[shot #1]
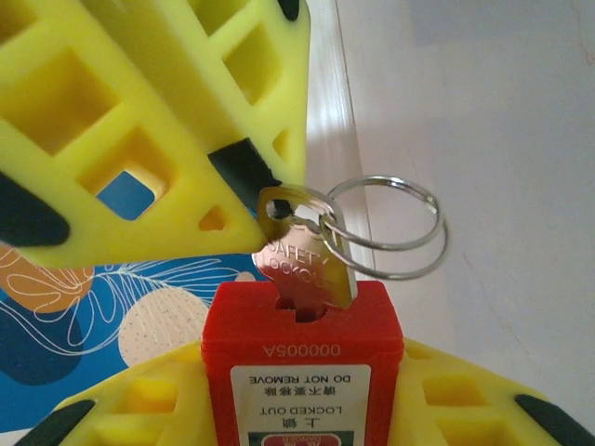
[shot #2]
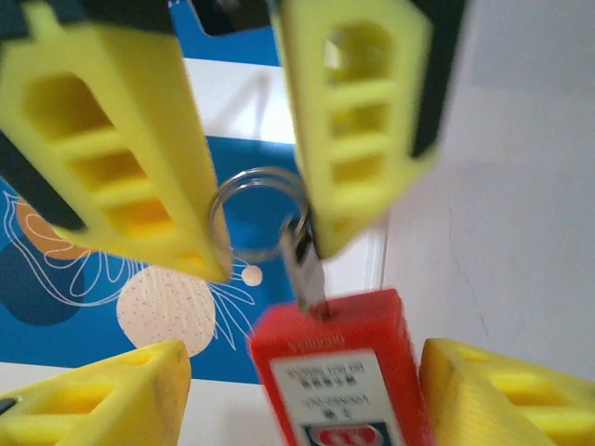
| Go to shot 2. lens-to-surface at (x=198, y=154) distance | 0.07m. |
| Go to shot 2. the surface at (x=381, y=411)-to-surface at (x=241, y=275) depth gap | 0.53m. |
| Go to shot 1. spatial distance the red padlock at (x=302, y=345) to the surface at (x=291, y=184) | 0.03m. |
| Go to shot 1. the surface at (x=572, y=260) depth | 0.18m. |
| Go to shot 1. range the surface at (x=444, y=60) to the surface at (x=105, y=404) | 0.30m. |
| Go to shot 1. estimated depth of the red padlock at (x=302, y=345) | 0.07m. |
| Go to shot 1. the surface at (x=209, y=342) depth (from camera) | 0.07m. |
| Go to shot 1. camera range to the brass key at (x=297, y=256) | 0.07m. |
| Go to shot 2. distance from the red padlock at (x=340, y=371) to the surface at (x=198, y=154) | 0.06m. |
